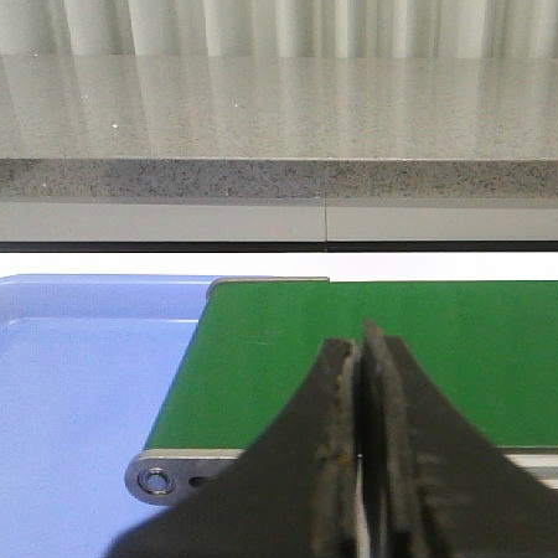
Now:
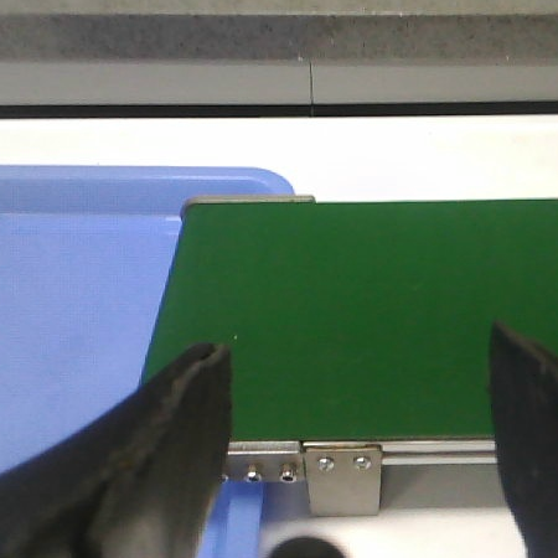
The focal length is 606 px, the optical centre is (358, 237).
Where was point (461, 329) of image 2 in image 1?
[470, 369]
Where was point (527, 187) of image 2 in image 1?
hidden
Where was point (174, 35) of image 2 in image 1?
[210, 177]
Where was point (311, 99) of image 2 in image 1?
[326, 237]
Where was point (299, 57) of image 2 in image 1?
[317, 196]
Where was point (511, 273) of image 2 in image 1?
[514, 330]
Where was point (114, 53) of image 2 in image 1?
[156, 193]
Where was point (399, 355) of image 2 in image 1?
hidden
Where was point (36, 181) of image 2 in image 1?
[72, 286]
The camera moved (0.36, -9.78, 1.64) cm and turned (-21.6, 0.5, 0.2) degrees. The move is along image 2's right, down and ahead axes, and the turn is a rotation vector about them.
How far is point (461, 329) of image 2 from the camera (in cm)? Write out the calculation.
Match in image 1: (470, 369)
Lens distortion: small
With the camera's turn undone = (470, 369) rotated by (21.6, -0.5, -0.2) degrees = (463, 137)
Disparity in y = 137 − 329 = -192 px
Pixels from centre = 137 − 237 = -100 px
Depth = (focal length × move down − pixels from centre × move ahead) / disparity = (606 × (-9.78) − (-100) × 1.64) / (-192) = (-5926.68 − (-164)) / (-192) = -5762.68 / (-192) = 30.0 cm
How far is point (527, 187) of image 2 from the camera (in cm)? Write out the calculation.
Match in image 1: hidden, so can't triangulate
Depth by eye ≈ 47.0 cm
